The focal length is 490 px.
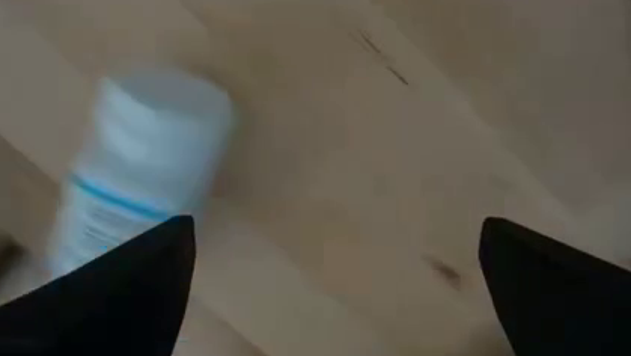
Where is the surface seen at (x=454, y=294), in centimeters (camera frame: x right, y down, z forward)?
(5.7, 4.8, 20.4)

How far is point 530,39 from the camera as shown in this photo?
15.9 centimetres

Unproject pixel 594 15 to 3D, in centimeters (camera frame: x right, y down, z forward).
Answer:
(8.9, -5.2, 15.4)

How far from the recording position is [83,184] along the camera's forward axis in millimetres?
144

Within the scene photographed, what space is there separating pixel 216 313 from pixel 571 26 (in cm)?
17.9

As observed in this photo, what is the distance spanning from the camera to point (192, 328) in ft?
0.736

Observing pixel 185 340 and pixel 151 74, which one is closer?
pixel 151 74

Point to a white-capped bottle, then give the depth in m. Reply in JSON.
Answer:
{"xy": [139, 171], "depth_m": 0.143}

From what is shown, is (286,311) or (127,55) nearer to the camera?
(127,55)

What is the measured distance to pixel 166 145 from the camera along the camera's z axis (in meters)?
0.143

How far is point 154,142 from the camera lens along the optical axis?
142 mm

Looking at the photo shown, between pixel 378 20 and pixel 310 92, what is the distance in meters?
0.034

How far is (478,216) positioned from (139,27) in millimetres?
142

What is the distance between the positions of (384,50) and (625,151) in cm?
9.2

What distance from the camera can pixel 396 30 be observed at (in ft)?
0.528

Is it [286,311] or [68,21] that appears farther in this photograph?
[286,311]

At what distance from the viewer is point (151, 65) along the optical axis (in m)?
0.173

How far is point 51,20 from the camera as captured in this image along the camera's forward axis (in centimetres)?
16.9
